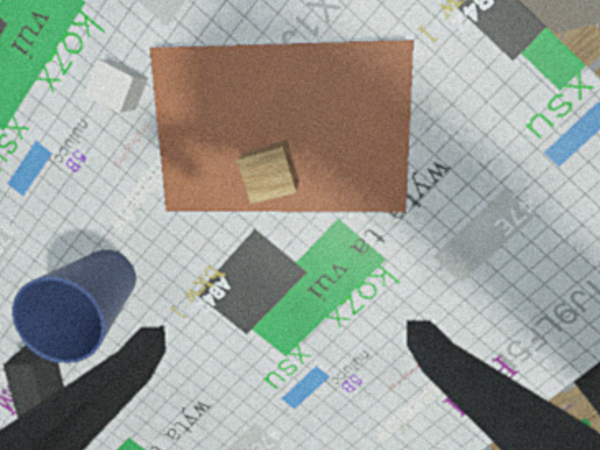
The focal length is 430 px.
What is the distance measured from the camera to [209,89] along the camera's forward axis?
0.319 m

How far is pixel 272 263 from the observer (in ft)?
1.295

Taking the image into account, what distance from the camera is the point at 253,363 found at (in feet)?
1.418

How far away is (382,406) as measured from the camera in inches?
17.22

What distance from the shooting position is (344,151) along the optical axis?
0.328 meters

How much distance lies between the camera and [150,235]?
39.4 centimetres

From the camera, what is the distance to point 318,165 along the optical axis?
0.333m

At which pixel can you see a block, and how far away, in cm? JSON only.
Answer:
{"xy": [30, 378], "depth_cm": 41.3}

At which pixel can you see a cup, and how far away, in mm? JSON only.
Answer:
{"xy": [68, 311], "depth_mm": 385}

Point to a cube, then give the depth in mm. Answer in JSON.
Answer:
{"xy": [268, 171], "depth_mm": 303}

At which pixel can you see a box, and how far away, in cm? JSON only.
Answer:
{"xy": [296, 104], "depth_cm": 31.9}

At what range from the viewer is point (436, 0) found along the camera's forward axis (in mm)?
312
